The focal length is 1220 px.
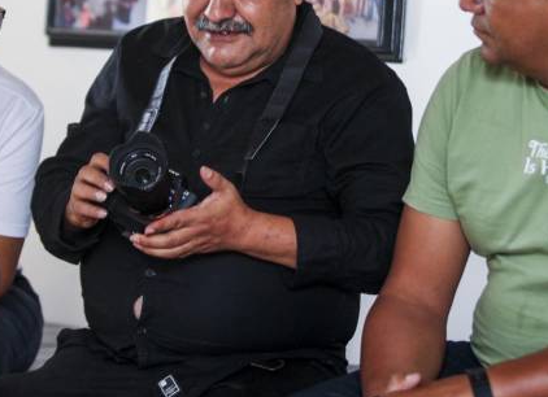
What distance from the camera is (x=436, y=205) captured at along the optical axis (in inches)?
76.8

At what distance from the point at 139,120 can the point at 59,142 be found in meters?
1.33

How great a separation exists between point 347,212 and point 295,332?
0.72 ft

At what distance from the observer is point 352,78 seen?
2.13 meters

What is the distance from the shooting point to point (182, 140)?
214cm

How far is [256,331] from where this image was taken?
2.03 meters

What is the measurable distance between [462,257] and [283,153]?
13.8 inches

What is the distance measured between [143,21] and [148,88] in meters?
1.17

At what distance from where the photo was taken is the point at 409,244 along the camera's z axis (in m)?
1.98

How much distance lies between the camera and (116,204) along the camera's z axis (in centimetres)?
197

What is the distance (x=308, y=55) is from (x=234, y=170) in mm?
246

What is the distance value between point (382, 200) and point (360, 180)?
0.18 feet

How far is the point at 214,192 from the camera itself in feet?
6.33

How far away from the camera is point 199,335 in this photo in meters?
2.03

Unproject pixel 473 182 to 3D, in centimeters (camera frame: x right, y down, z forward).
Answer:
(31, -3, 188)

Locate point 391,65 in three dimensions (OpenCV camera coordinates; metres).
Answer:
(0.30, -0.33, 3.07)

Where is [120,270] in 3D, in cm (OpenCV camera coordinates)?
(-27, 12, 212)

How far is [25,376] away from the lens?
207 cm
